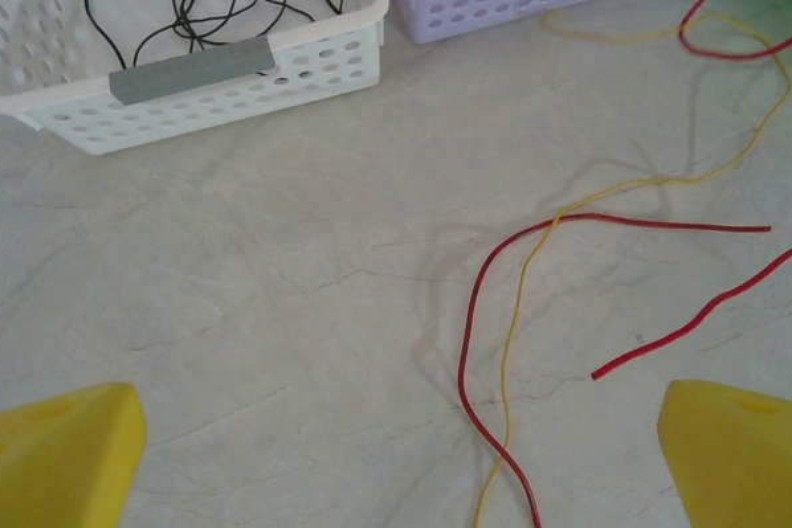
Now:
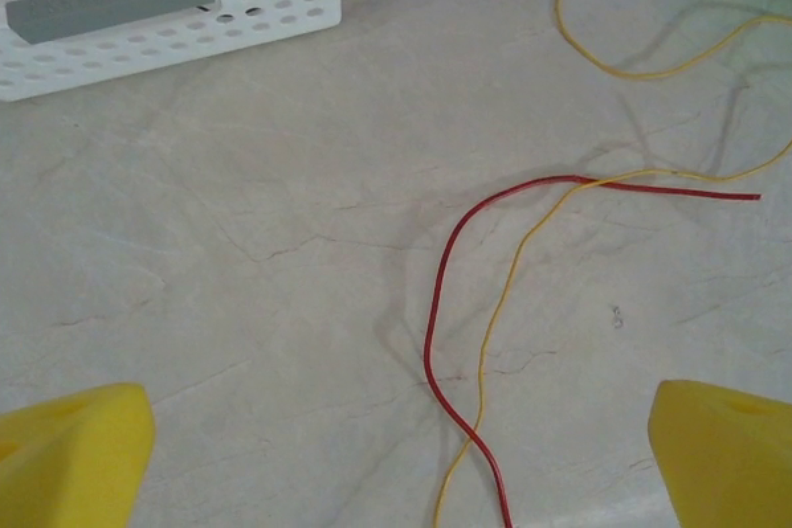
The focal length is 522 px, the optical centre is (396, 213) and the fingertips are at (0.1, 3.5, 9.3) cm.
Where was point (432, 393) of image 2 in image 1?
[467, 416]
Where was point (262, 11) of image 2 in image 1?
[313, 74]
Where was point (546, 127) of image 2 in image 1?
[566, 170]
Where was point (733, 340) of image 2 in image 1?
[757, 369]
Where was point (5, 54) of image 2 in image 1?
[101, 115]
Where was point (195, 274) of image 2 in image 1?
[249, 305]
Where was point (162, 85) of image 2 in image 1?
[224, 139]
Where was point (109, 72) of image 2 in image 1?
[180, 128]
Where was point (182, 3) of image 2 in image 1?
[247, 69]
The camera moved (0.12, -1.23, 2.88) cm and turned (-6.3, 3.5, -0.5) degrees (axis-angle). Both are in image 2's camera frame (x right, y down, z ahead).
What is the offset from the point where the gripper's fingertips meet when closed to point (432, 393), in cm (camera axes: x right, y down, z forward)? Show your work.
Same point in image 1: (467, 416)
Lens distortion: small
With the camera's turn undone = (467, 416) rotated by (6.3, -3.5, 0.5) degrees = (431, 352)
Shift in y = 352 − 393 = -41 px
Pixels from centre = 352 − 213 = 139 px
Depth = (focal length × move down − pixels from centre × move ahead) ÷ shift = (522 × (-1.23) − 139 × 2.88) ÷ (-41) = (-642.06 − 400.32) ÷ (-41) = -1042.38 ÷ (-41) = 25.4 cm
Right of the camera = (x − centre x) × depth ÷ focal length = (432 − 396) × 25.4 ÷ 522 = 1.8 cm
Down from the camera = (y − centre y) × depth ÷ focal length = (393 − 213) × 25.4 ÷ 522 = 8.8 cm
Offset = (right, down, depth) − fingertips = (1.8, 8.8, 25.4) − (0.1, 3.5, 9.3) = (1.7, 5.3, 16.1) cm
Is that point where the fingertips would close? no
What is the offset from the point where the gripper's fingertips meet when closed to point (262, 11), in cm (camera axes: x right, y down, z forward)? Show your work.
Same point in image 1: (313, 74)
Lens distortion: small
With the camera's turn undone = (313, 74) rotated by (6.3, -3.5, 0.5) degrees = (278, 7)
Shift in x = 278 − 262 = 16 px
Pixels from centre = 278 − 396 = -118 px
Depth = (focal length × move right − pixels from centre × move ahead) ÷ shift = (522 × 0.12 − (-118) × 2.88) ÷ 16 = (62.64 − (-339.84)) ÷ 16 = 402.48 ÷ 16 = 25.2 cm
Right of the camera = (x − centre x) × depth ÷ focal length = (262 − 396) × 25.2 ÷ 522 = -6.5 cm
Down from the camera = (y − centre y) × depth ÷ focal length = (11 − 213) × 25.2 ÷ 522 = -9.8 cm
Offset = (right, down, depth) − fingertips = (-6.5, -9.8, 25.2) − (0.1, 3.5, 9.3) = (-6.6, -13.3, 15.9) cm
Is that point where the fingertips would close? no
